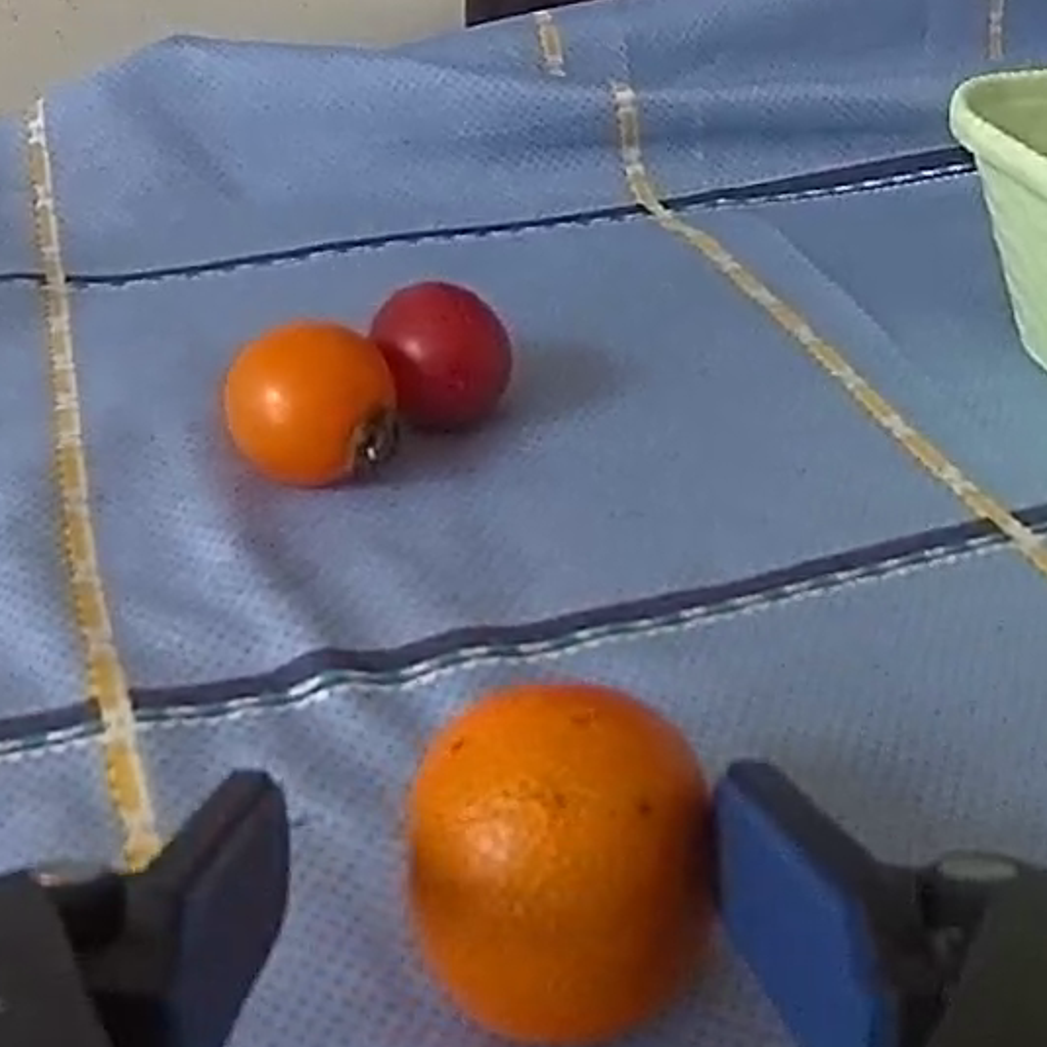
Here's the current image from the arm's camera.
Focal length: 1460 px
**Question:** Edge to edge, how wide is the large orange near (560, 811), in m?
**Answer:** 0.029 metres

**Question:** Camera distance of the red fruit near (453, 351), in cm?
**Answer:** 26.4 centimetres

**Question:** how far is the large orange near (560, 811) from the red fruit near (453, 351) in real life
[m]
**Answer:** 0.140 metres

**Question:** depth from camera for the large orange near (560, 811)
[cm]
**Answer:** 13.6 centimetres

